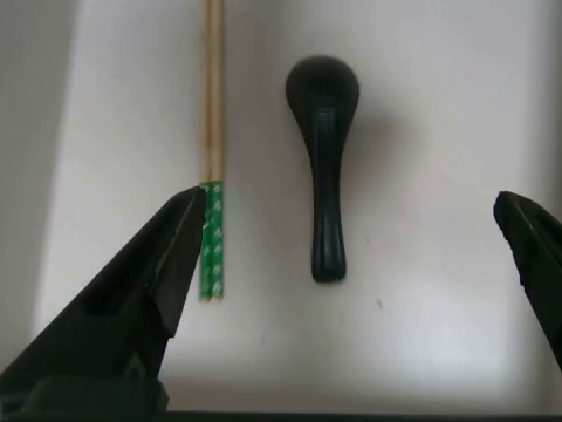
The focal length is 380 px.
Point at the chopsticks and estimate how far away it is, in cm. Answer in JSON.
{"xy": [214, 118], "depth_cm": 25.2}
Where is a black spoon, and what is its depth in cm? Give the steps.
Pixel: (324, 152)
Endpoints: (322, 56), (322, 283)
Apparent size = 283 - 56 = 227 px
Physical size ≈ 14.7 cm
Depth = focal length * physical size / apparent size = 380 * 14.7 / 227 = 24.6 cm
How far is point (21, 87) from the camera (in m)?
0.203
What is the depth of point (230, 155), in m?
0.253
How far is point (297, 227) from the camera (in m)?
0.254
